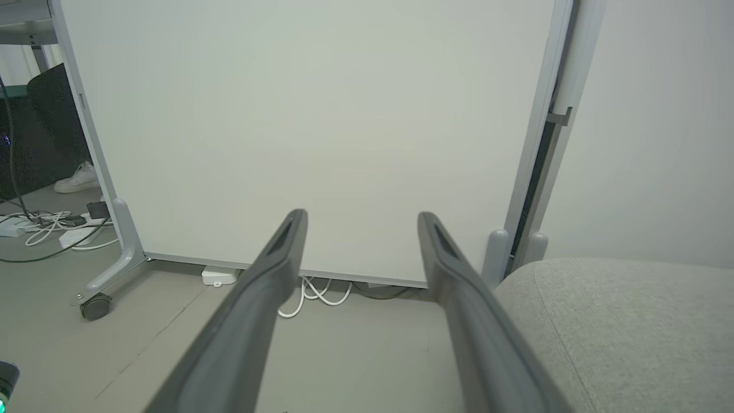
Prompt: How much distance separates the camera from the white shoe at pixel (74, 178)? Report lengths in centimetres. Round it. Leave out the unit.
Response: 141

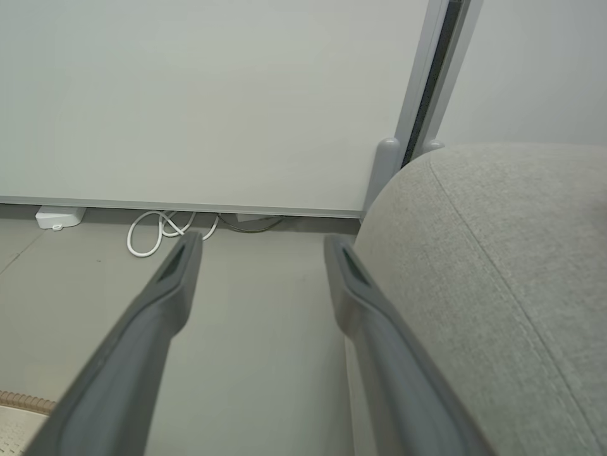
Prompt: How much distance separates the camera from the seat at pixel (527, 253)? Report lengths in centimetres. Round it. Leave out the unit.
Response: 18

